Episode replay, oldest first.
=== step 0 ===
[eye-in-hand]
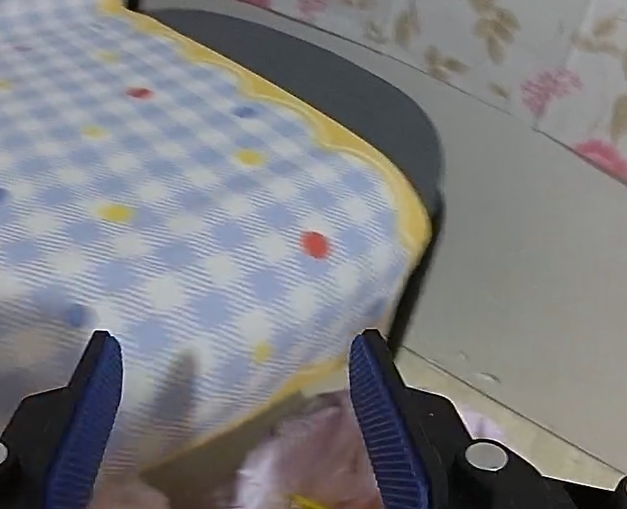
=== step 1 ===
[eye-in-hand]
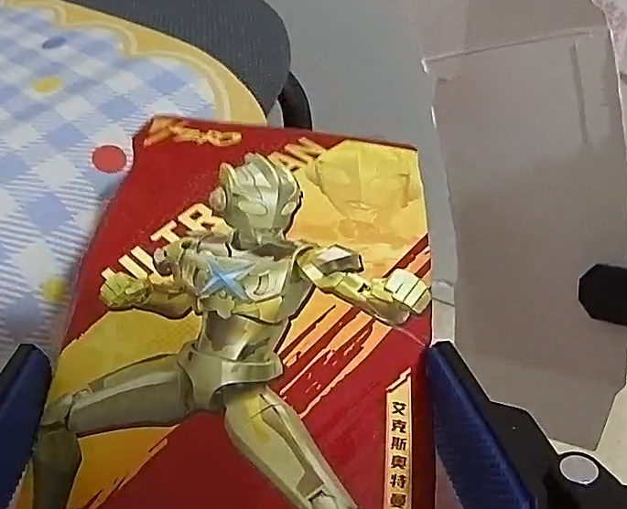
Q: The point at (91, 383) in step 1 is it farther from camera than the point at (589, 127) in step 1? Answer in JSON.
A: {"estimate": false}
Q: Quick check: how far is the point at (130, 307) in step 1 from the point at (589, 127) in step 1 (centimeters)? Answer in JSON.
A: {"estimate_cm": 15.0}
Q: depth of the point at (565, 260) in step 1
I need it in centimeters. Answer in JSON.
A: {"estimate_cm": 18.9}
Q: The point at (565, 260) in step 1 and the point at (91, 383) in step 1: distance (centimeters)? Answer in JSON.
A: {"estimate_cm": 16.1}
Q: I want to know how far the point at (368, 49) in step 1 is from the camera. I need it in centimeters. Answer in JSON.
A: {"estimate_cm": 59.7}
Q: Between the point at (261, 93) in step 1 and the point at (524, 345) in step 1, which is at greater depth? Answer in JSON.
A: {"estimate": "point at (261, 93) in step 1"}
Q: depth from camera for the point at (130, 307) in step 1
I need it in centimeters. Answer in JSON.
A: {"estimate_cm": 11.4}
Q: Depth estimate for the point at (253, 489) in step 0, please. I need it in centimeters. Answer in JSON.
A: {"estimate_cm": 36.6}
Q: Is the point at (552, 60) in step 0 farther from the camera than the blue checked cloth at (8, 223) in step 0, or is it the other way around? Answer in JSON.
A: {"estimate": "point at (552, 60) in step 0"}
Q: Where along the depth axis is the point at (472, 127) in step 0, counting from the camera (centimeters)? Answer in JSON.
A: {"estimate_cm": 64.4}
